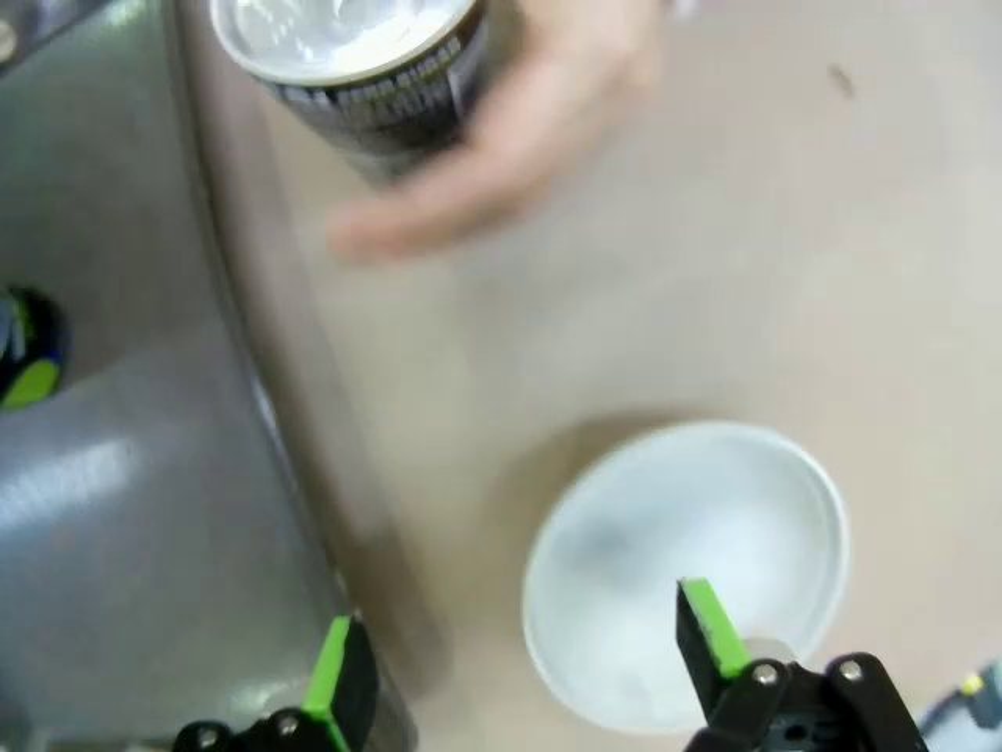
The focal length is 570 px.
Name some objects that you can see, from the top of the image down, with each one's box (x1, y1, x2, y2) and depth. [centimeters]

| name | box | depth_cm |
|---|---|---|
| black and green object | [0, 287, 67, 410] | 16.2 |
| white bowl | [523, 423, 849, 733] | 20.7 |
| black and green object | [172, 616, 380, 752] | 9.4 |

